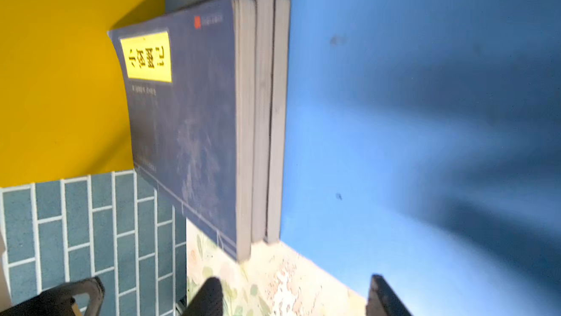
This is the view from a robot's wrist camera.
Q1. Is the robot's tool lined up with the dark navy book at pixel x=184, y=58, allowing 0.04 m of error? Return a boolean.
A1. False

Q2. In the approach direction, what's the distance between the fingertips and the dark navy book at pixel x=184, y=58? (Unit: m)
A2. 0.108 m or so.

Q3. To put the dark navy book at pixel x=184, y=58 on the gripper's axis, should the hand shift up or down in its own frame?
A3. It's up in the gripper's frame.

